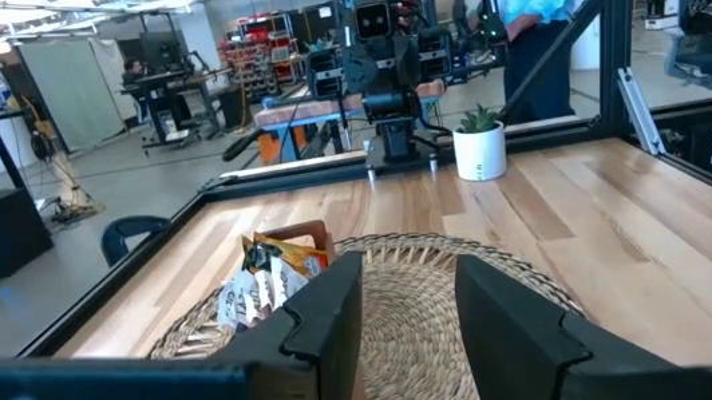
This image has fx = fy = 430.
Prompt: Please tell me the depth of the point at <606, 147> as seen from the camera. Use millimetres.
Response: I'd estimate 653 millimetres.

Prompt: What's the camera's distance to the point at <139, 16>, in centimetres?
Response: Looks like 424.8 centimetres.

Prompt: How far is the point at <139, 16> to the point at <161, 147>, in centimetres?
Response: Approximately 147.9 centimetres.

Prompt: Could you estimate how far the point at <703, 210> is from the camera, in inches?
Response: It's about 16.8 inches away.

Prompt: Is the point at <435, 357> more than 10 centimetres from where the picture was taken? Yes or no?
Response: Yes.

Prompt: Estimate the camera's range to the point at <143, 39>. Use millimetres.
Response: Estimated at 4307 millimetres.

